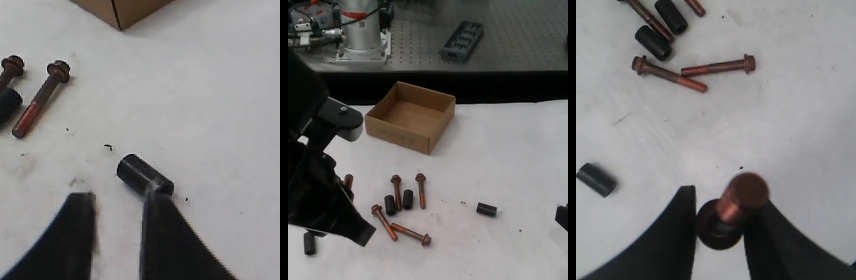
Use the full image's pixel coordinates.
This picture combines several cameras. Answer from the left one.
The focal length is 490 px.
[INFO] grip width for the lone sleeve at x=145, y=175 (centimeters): 1.8
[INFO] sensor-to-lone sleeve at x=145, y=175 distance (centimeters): 28.7
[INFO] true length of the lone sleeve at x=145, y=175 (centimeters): 3.7
